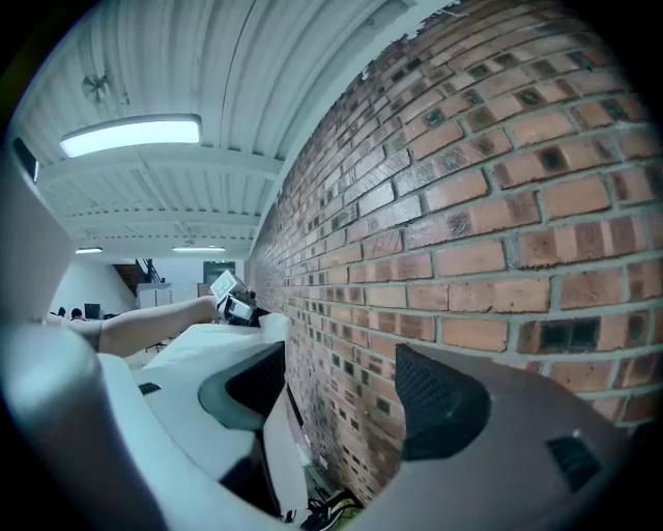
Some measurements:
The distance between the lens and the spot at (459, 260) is 221 mm.
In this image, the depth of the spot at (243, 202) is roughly 2120 mm.
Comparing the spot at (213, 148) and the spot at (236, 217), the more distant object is the spot at (236, 217).
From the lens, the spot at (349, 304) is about 460 mm away.
